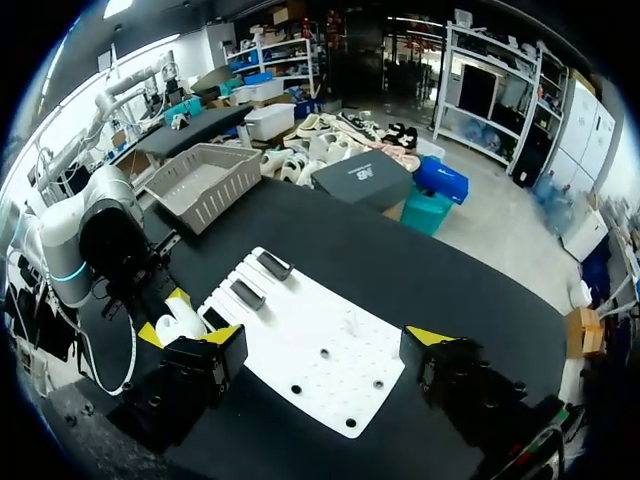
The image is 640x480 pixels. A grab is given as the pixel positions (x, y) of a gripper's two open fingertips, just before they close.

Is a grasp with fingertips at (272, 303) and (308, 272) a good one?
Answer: No

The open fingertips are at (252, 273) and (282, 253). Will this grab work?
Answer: Yes

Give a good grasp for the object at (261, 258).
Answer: [[267, 280], [286, 261]]

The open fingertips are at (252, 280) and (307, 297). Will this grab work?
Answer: No

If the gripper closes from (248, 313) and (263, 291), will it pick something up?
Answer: Yes

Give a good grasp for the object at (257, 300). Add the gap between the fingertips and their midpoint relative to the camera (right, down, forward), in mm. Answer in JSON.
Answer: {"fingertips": [[242, 310], [260, 288]], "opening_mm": 43, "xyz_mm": [-106, 70, 289]}

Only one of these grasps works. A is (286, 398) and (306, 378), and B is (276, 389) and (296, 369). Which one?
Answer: A

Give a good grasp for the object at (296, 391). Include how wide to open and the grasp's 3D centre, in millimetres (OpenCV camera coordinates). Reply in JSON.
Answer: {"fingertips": [[280, 398], [314, 378]], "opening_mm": 51, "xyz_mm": [-34, 170, 218]}

